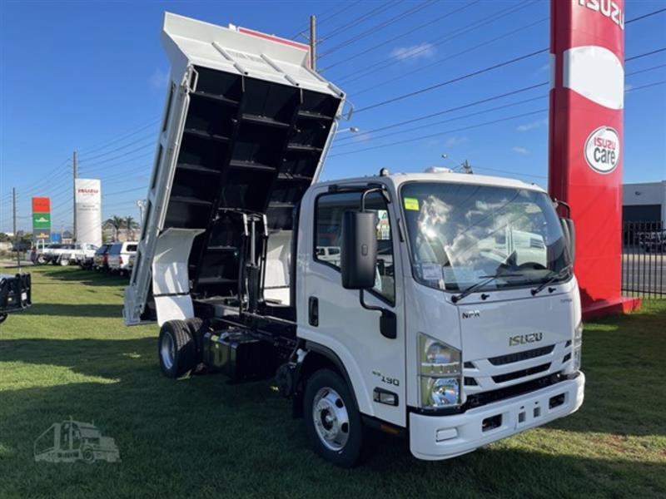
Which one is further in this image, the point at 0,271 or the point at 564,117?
the point at 0,271

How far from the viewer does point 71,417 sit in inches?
208

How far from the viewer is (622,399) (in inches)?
229

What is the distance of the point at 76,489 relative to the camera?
3842mm

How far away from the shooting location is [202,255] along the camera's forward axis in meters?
7.23

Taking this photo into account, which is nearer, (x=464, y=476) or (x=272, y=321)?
(x=464, y=476)

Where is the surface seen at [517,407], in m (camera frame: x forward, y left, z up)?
(3.54, -1.27, -1.08)

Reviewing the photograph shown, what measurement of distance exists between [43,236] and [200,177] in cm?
4251

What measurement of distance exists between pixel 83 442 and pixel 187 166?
10.5 feet

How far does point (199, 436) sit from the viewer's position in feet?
15.9

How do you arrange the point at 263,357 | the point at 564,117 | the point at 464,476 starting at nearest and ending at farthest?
the point at 464,476 → the point at 263,357 → the point at 564,117

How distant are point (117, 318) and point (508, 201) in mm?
11334

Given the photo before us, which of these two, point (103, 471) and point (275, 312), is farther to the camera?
point (275, 312)

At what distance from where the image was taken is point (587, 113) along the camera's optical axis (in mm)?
10266

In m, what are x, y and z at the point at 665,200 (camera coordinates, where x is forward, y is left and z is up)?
(46.44, -29.92, 4.38)

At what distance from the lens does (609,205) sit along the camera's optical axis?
10922 millimetres

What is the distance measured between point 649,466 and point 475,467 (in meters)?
1.44

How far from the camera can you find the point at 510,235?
3.96m

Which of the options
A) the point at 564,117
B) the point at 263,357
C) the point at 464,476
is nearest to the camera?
the point at 464,476

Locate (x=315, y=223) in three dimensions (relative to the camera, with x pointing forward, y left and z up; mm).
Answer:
(4371, 152, 222)

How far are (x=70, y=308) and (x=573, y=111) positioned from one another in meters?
13.7

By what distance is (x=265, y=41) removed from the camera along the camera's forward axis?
6781mm

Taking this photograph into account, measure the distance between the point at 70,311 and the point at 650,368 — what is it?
13390 millimetres
